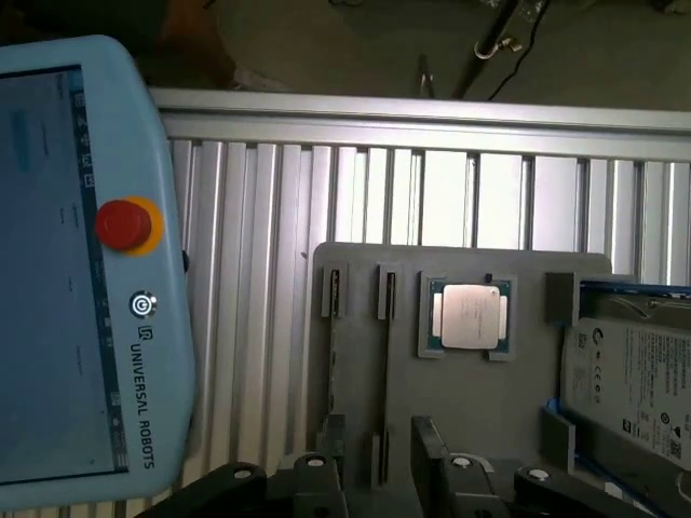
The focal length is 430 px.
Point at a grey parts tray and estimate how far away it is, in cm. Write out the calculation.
Location: (373, 375)
Endpoints: (309, 377), (557, 387)
Size in pixels = √((557 - 309)² + (387 - 377)²) = 248 px
Physical size ≈ 17.2 cm
Depth = focal length × physical size / size in pixels = 430 × 17.2 / 248 = 29.8 cm
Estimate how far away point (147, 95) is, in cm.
26.8
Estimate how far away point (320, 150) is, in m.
0.306
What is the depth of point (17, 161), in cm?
27.0
